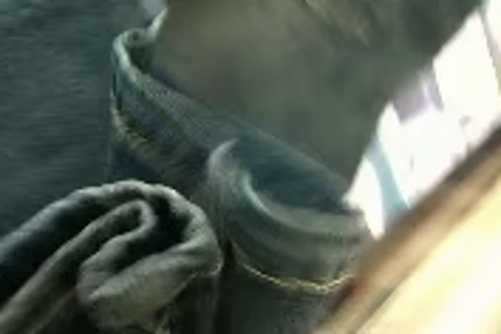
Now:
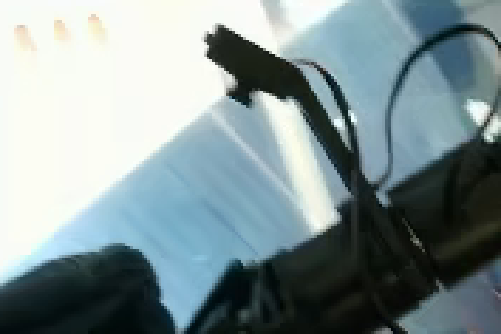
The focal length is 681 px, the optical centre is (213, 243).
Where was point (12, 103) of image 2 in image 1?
out of view
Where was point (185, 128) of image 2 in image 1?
out of view
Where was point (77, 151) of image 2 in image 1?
out of view
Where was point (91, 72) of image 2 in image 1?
out of view
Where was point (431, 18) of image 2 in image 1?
out of view
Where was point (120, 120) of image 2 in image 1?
out of view
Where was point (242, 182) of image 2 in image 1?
out of view
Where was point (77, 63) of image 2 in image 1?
out of view
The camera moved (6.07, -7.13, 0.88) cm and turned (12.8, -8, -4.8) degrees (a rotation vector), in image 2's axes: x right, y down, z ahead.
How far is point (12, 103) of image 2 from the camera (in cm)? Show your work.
In image 1: out of view, so can't triangulate
Depth ≈ 36.2 cm
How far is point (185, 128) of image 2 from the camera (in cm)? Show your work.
In image 1: out of view, so can't triangulate
Depth ≈ 41.6 cm
